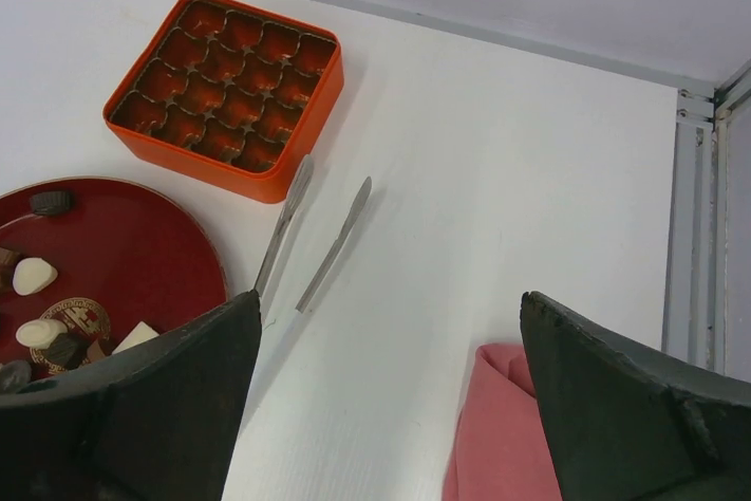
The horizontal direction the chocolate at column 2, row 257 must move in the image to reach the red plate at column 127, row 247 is right.
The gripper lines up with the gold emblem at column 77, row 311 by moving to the left.
